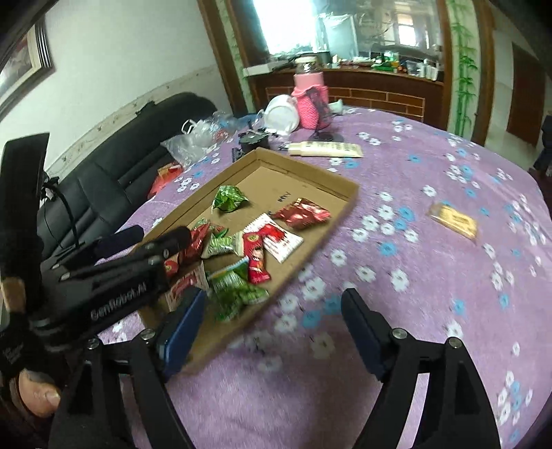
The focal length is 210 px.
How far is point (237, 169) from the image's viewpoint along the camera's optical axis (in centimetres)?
34.9

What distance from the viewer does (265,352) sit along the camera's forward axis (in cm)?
18.0

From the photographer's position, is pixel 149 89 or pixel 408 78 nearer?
pixel 408 78

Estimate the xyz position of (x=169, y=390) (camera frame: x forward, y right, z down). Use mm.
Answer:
(159, -111, 168)

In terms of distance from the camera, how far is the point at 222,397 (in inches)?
6.05

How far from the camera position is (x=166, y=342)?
68mm

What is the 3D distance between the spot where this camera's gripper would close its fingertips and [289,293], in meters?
0.093

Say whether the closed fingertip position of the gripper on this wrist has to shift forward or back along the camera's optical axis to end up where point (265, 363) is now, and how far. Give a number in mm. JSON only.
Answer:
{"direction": "forward", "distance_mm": 44}

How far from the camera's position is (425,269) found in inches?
7.85

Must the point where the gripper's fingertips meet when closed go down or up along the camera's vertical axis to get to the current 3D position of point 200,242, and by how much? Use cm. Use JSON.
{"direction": "up", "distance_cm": 2.5}

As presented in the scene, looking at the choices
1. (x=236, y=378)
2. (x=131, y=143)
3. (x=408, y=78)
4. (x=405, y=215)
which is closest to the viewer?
(x=236, y=378)

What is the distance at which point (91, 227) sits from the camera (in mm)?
784

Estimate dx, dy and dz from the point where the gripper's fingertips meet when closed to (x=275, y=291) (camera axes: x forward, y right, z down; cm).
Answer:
(6.5, 0.1, 1.8)

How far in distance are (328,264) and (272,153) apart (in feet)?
0.671

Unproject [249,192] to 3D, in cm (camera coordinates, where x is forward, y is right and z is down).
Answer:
(33.6, -3.9, -6.5)

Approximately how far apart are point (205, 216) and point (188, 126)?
111.8 centimetres

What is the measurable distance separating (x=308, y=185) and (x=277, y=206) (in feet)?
0.203

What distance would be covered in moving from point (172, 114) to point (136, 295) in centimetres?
138.5

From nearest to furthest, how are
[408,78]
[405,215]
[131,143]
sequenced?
[405,215] < [408,78] < [131,143]

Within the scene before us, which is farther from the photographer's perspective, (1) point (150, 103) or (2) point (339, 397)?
(1) point (150, 103)

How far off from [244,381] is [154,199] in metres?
0.394

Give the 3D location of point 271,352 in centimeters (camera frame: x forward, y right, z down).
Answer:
(18.0, -0.2, 11.3)

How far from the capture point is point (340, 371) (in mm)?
158

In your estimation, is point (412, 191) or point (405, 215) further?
point (412, 191)

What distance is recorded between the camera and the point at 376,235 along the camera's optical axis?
24.4 centimetres

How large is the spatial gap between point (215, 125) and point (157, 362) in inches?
48.26

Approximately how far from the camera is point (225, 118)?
1.093m
